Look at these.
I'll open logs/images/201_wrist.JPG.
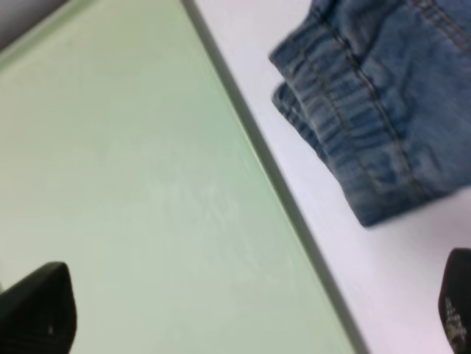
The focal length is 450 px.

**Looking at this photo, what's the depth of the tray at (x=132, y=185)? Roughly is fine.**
35 cm.

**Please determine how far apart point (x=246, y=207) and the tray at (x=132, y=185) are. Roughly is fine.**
10 cm.

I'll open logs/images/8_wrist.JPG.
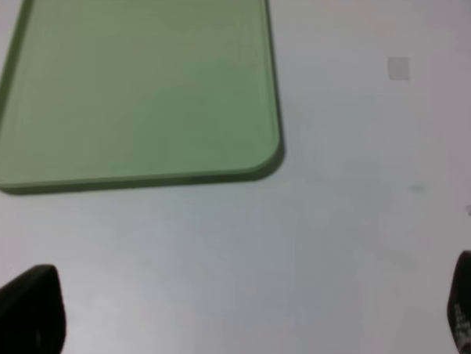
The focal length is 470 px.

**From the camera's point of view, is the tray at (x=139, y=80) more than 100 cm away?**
No.

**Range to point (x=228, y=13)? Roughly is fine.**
52 cm.

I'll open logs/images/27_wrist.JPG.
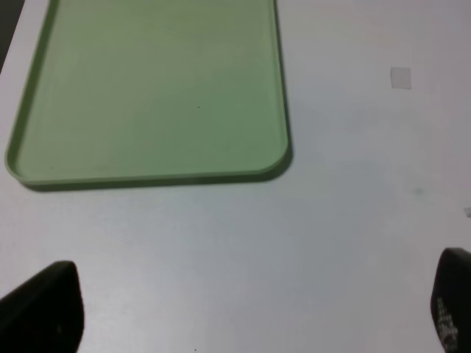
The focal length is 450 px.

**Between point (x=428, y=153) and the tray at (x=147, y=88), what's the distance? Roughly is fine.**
29 cm.

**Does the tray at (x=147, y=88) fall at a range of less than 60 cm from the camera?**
Yes.

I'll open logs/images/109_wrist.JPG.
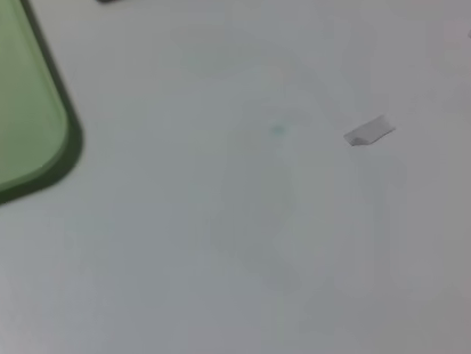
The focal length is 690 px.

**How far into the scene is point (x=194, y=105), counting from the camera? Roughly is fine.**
43 cm.

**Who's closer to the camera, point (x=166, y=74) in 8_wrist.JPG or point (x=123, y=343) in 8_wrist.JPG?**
Point (x=123, y=343) in 8_wrist.JPG.

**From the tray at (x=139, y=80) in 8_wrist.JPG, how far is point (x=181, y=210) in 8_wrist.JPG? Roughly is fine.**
15 cm.

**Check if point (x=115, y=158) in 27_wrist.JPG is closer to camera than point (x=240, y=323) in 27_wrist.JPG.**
No.

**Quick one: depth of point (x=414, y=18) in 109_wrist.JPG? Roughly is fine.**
47 cm.

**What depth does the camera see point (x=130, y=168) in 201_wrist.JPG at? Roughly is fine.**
36 cm.

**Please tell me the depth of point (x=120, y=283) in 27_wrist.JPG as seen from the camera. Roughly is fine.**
37 cm.

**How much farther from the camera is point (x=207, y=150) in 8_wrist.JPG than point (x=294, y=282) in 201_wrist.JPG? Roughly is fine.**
14 cm.

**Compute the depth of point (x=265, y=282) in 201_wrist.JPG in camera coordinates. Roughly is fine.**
30 cm.

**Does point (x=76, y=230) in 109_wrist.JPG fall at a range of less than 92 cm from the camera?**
Yes.

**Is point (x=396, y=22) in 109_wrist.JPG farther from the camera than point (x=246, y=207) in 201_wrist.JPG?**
Yes.

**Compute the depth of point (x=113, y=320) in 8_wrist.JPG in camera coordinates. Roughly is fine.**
35 cm.

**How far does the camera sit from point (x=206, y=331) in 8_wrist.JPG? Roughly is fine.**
34 cm.

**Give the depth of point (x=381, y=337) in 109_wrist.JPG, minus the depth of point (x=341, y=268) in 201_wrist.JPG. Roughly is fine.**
7 cm.

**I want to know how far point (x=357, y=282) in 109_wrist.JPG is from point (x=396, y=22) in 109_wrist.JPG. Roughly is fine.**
19 cm.

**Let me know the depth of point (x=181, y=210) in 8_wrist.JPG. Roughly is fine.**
40 cm.

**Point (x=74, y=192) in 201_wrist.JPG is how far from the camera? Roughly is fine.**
37 cm.

